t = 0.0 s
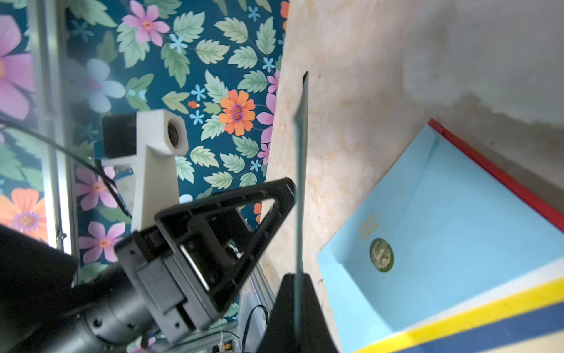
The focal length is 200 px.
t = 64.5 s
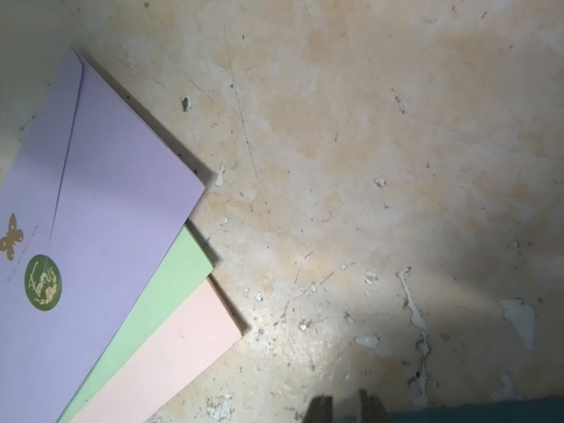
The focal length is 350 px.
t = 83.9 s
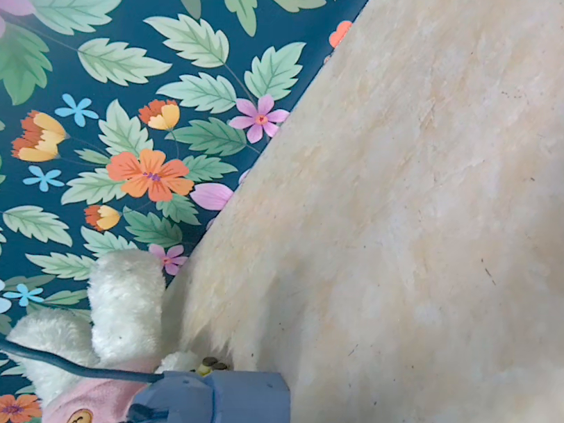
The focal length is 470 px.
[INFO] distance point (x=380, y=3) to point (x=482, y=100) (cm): 19
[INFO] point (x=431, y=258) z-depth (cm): 29
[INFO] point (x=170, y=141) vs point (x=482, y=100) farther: point (x=170, y=141)
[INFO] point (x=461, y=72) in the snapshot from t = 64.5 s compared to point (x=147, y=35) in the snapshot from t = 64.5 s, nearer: point (x=461, y=72) in the snapshot from t = 64.5 s
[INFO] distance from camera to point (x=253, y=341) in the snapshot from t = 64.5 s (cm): 17
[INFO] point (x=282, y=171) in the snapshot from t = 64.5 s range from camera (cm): 16
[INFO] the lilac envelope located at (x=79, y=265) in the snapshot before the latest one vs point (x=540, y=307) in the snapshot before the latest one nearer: point (x=540, y=307) in the snapshot before the latest one
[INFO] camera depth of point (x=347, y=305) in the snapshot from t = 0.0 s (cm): 25
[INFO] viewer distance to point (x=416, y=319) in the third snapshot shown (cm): 28
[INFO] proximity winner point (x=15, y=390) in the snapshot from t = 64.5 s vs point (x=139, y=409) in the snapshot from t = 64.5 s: point (x=139, y=409) in the snapshot from t = 64.5 s
